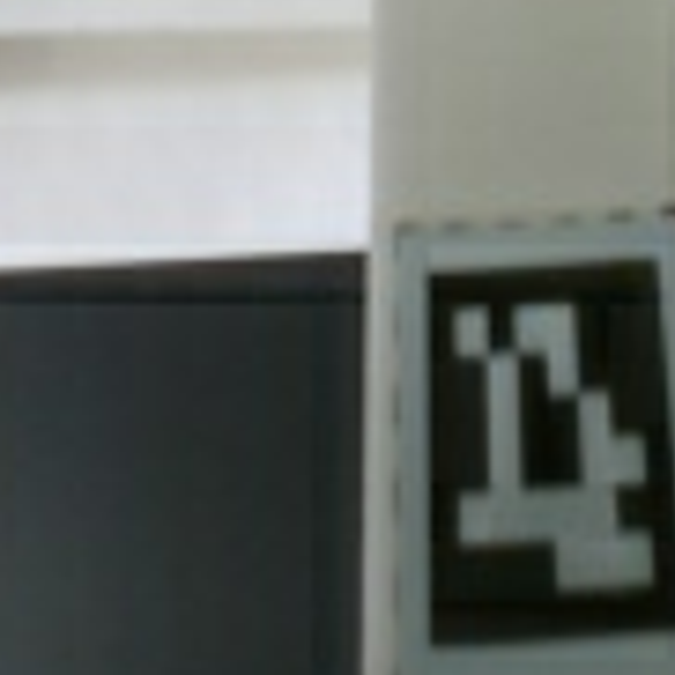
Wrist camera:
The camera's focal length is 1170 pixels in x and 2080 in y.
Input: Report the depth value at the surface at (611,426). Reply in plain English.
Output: The distance from the camera to the surface at (611,426) is 8.0 centimeters.
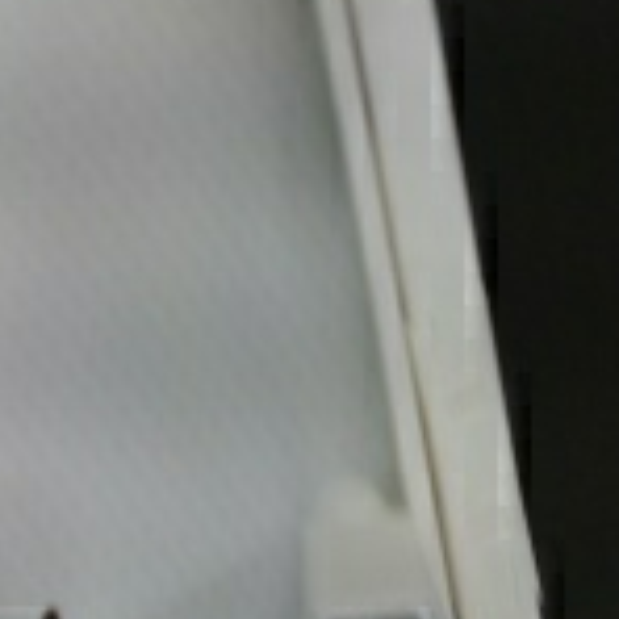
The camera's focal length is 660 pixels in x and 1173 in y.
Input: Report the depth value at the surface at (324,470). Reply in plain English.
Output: The distance from the camera to the surface at (324,470) is 21.0 centimeters.
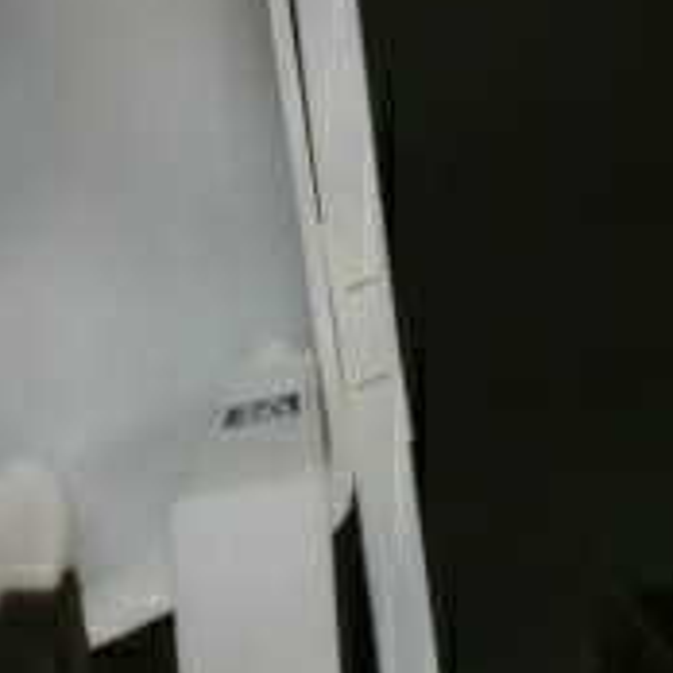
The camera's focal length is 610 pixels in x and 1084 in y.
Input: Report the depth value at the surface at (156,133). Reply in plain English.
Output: The distance from the camera to the surface at (156,133) is 22.9 centimeters.
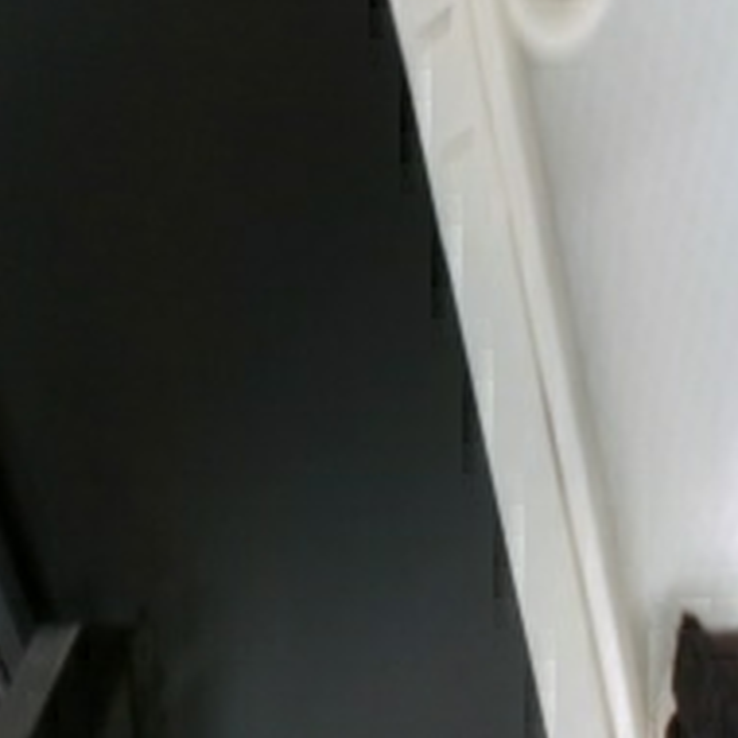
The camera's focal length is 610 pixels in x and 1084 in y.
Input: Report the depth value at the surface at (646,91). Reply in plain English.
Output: The distance from the camera to the surface at (646,91) is 18.6 centimeters.
